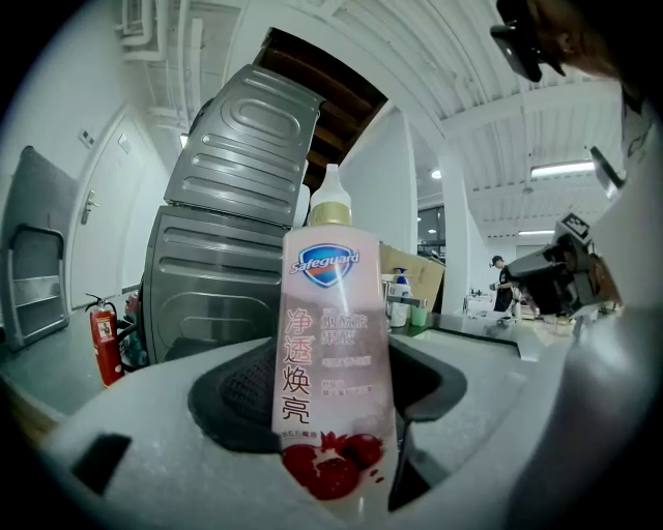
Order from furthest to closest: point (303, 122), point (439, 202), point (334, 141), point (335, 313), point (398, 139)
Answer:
point (439, 202)
point (334, 141)
point (398, 139)
point (303, 122)
point (335, 313)

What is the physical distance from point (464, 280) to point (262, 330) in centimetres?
180.1

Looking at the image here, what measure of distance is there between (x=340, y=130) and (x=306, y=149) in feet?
4.098

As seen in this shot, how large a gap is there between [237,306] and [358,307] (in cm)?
54.7

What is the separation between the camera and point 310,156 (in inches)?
61.94

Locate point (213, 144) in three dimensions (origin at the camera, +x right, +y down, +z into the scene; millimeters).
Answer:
(-412, -414, 400)

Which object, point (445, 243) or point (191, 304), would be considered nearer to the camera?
point (191, 304)

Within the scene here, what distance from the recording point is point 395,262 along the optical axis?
0.521 metres

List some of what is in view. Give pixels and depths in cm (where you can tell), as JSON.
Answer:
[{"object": "ribbed metal cabinet", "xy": [239, 239], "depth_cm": 48.4}, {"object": "person", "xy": [501, 286]}]

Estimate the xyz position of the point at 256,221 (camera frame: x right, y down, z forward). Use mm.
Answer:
(-261, -141, 514)

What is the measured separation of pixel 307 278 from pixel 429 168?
470.1 centimetres

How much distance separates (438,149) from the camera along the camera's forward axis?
58.99 inches

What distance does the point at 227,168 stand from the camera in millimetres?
440

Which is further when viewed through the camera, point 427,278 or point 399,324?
point 427,278

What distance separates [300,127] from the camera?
592mm

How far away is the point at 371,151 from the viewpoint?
1.466m

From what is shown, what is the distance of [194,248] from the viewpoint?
0.400 m

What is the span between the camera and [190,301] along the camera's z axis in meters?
0.391
